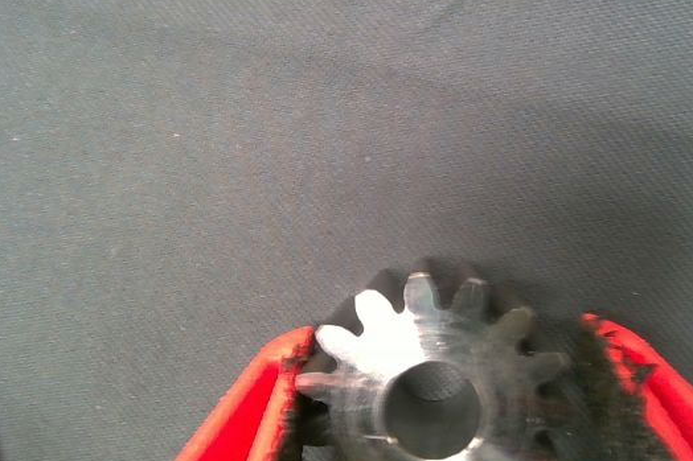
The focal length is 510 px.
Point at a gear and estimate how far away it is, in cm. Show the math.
Position in the image: (446, 447)
Edge pixels: (301, 392), (542, 412)
Size in pixels = √((542 - 301)² + (412 - 392)²) = 242 px
True size ≈ 3.6 cm
Distance = focal length × true size / size in pixels = 510 × 3.6 / 242 = 7.6 cm
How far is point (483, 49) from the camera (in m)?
0.099
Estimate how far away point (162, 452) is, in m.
0.100
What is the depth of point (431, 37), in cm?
10.0
